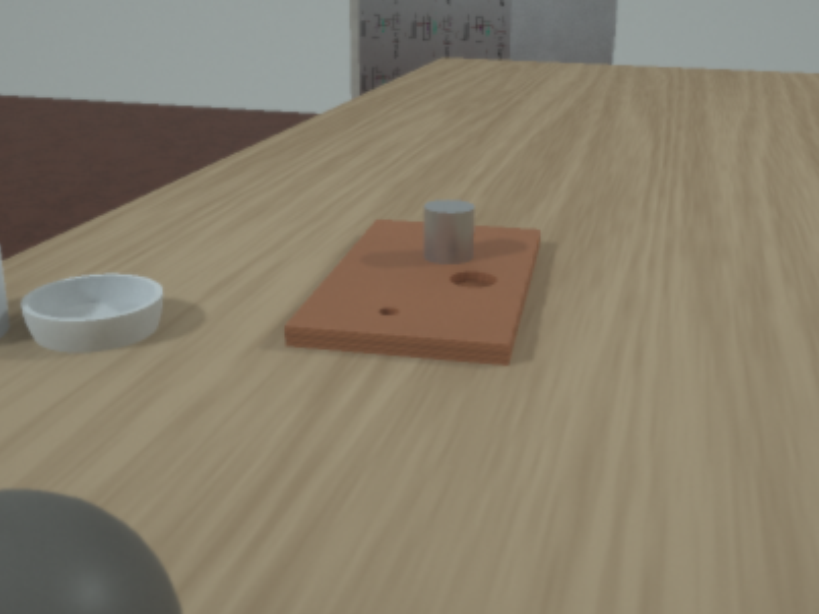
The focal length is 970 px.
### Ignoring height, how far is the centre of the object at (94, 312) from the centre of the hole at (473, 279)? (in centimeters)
14.8 centimeters

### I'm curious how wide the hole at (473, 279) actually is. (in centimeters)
2.0 centimeters

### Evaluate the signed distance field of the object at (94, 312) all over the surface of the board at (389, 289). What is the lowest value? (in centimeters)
5.0 centimeters

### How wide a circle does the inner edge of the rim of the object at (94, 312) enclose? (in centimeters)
4.5 centimeters

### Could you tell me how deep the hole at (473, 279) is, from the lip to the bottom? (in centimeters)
0.5 centimeters

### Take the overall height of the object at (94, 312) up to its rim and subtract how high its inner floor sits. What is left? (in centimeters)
1.0 centimeters

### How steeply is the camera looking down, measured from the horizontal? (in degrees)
21 deg

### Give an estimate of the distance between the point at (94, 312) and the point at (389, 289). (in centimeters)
11.4 centimeters

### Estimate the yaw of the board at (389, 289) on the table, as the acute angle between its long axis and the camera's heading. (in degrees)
11 deg

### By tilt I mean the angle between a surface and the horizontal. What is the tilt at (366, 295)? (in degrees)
0 deg

